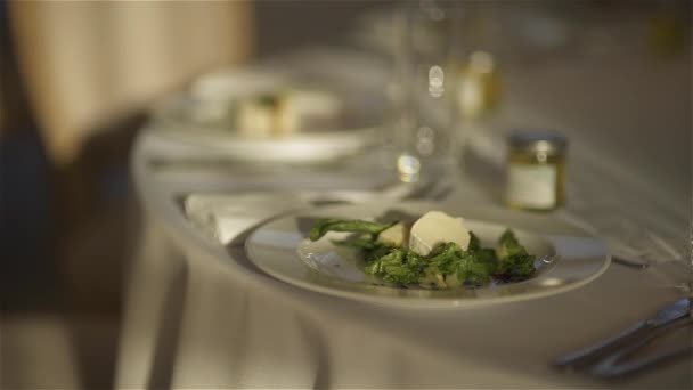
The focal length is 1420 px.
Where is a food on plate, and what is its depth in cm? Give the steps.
Pixel: (430, 252)
Edges: (309, 234), (532, 266)
Size in pixels = sqrt((532 - 309)^2 + (266 - 234)^2) = 225 px
Actual size ≈ 16.4 cm
Distance = focal length * actual size / size in pixels = 1420 * 16.4 / 225 = 103.5 cm
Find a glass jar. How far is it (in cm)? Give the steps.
Pixel: (536, 170)
Edges: (532, 209), (538, 131)
Size in pixels = sqrt((538 - 532)^2 + (209 - 131)^2) = 78 px
Actual size ≈ 6.8 cm
Distance = focal length * actual size / size in pixels = 1420 * 6.8 / 78 = 123.8 cm
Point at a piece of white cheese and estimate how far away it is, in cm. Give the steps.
Pixel: (437, 232)
Edges: (409, 236), (469, 230)
Size in pixels = sqrt((469 - 409)^2 + (236 - 230)^2) = 60 px
Actual size ≈ 4.3 cm
Distance = focal length * actual size / size in pixels = 1420 * 4.3 / 60 = 101.8 cm
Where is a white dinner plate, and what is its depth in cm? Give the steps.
Pixel: (351, 281)
Edges: (249, 253), (608, 260)
Size in pixels = sqrt((608 - 249)^2 + (260 - 253)^2) = 359 px
Actual size ≈ 26.5 cm
Distance = focal length * actual size / size in pixels = 1420 * 26.5 / 359 = 104.8 cm
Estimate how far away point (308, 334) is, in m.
1.006
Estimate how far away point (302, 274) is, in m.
1.008
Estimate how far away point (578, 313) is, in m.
0.984
